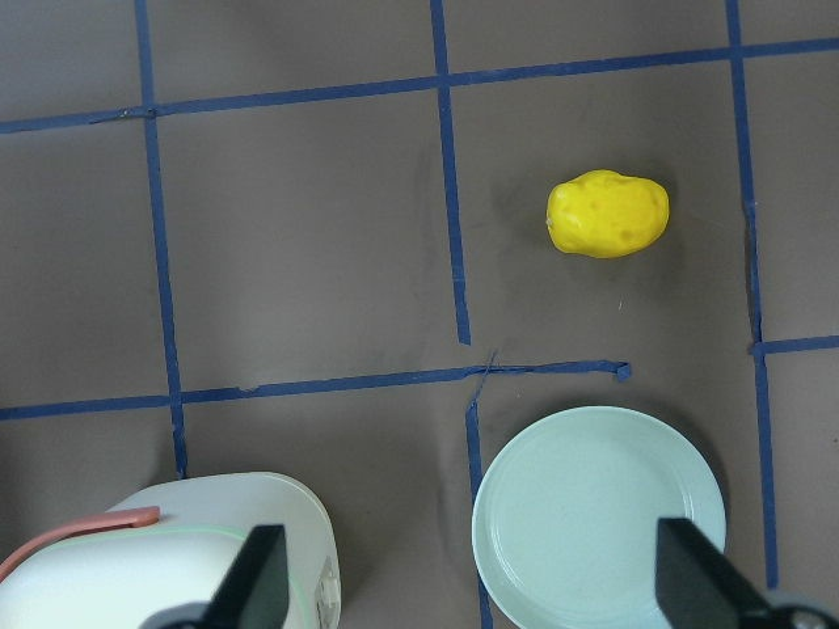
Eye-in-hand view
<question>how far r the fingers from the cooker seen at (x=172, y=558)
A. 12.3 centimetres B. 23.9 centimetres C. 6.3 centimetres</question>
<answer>B</answer>
